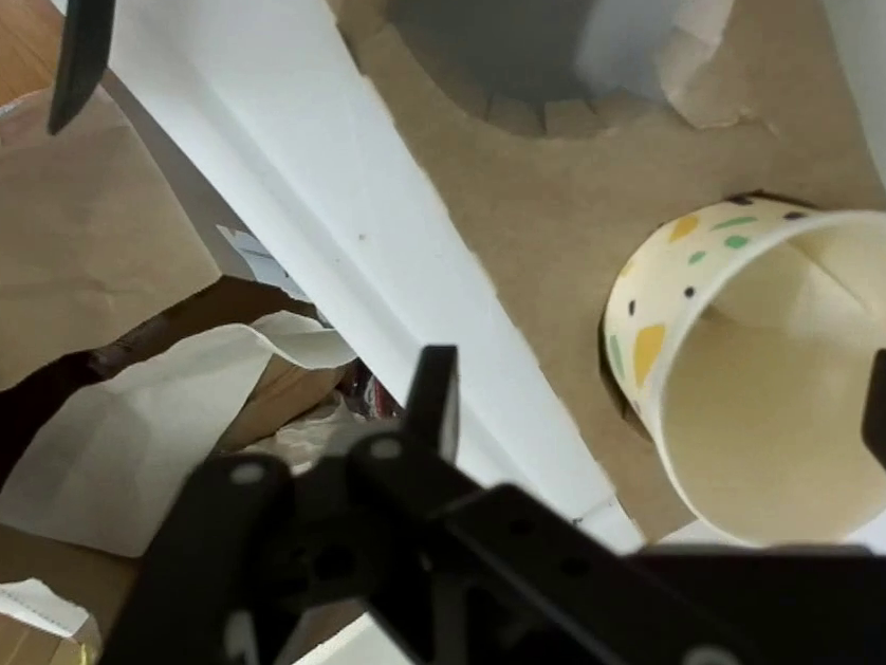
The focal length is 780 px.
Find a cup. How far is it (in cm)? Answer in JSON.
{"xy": [769, 289], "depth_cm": 23.1}
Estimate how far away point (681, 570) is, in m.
0.09
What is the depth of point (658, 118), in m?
0.20
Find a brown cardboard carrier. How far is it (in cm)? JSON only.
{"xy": [563, 178], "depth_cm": 19.7}
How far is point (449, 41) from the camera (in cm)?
24.7
